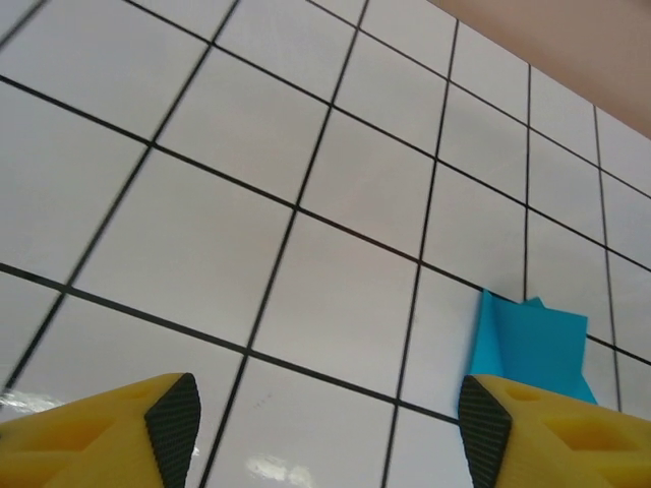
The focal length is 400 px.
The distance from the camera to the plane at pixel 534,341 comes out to 28.4 centimetres.
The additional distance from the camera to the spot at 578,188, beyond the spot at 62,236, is 19.0 centimetres.
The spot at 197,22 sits 29.8 centimetres from the camera.
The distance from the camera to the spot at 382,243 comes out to 29.0 centimetres.
